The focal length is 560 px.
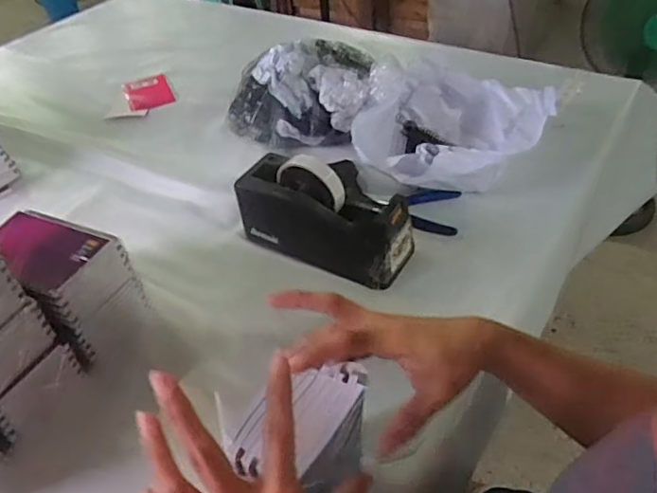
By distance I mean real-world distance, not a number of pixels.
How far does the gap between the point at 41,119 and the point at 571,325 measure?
1322 mm

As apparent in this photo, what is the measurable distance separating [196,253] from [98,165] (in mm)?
256

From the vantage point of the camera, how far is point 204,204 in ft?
2.51

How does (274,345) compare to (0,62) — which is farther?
(0,62)

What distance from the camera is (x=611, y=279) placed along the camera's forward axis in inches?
63.87

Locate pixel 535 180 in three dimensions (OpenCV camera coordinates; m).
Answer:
(0.286, -0.091, 0.775)

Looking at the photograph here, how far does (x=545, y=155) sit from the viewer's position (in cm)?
80.5

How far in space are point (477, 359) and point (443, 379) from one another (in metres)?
0.03

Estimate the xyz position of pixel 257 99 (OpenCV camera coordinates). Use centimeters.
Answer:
(-10.0, -20.5, 78.2)

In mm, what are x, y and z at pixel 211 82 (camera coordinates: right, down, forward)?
(-223, -313, 1068)

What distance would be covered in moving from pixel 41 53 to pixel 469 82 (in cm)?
93.7

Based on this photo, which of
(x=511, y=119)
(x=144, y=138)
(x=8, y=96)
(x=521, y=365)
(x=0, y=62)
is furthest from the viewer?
(x=0, y=62)

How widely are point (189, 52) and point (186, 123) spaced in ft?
1.08

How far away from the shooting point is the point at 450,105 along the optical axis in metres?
0.83

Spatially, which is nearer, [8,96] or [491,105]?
[491,105]

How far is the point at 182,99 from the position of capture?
3.228 feet

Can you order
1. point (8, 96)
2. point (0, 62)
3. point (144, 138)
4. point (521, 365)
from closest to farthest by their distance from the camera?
point (521, 365)
point (144, 138)
point (8, 96)
point (0, 62)

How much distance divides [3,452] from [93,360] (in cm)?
11.1

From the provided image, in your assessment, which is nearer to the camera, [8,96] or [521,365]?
[521,365]

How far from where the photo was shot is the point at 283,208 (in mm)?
636

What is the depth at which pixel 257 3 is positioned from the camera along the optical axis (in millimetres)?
2632

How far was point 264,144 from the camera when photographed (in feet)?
2.69

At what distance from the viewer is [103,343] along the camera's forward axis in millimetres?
581
